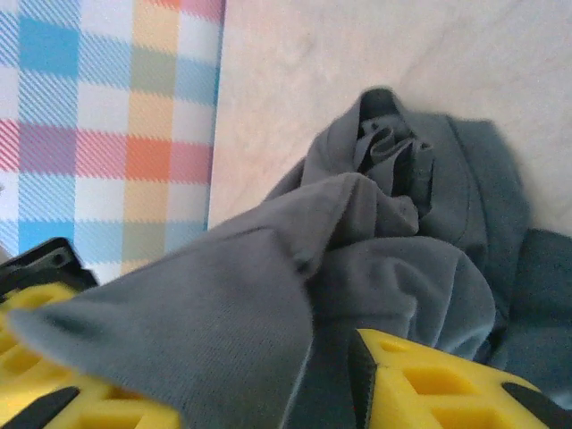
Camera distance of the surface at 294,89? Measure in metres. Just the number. 0.476
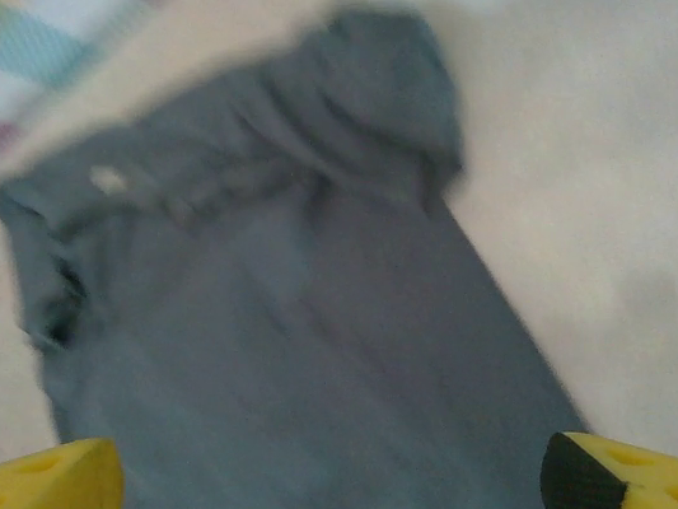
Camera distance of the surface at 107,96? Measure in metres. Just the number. 0.520
